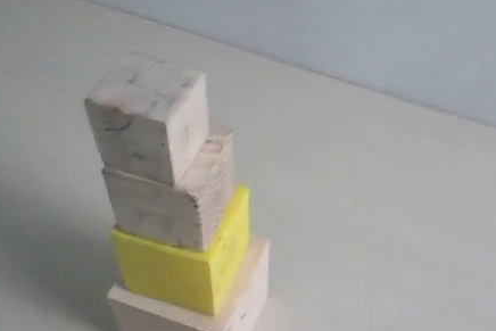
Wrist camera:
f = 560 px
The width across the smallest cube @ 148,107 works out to 6 centimetres.
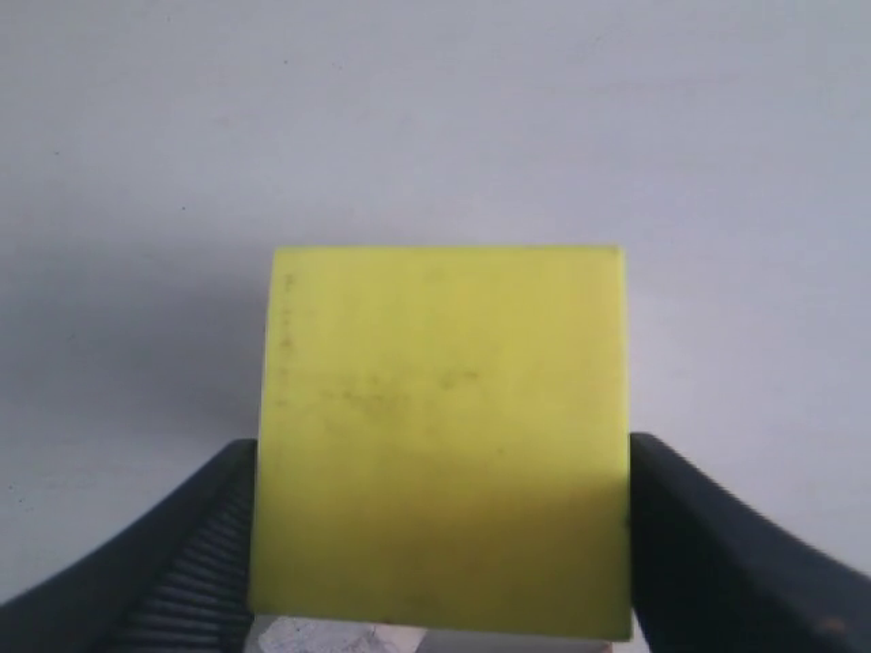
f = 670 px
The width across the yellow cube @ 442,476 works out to 6 centimetres.
